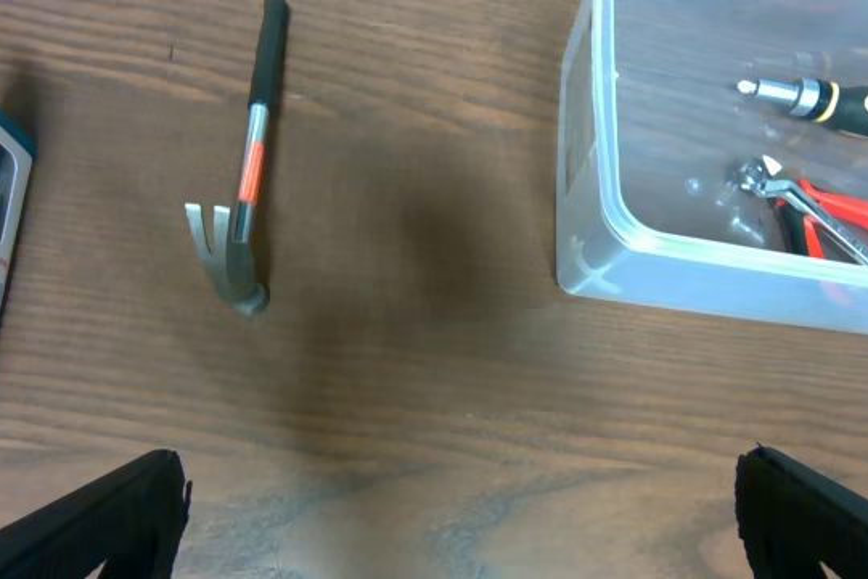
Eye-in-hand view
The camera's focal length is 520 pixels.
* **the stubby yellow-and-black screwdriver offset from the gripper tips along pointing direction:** 28 centimeters
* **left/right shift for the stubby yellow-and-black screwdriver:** right: 25 centimeters
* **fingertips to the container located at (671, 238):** 13 centimeters
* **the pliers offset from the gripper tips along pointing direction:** 22 centimeters
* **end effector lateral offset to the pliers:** right: 19 centimeters
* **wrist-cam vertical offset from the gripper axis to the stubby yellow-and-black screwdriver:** up: 3 centimeters
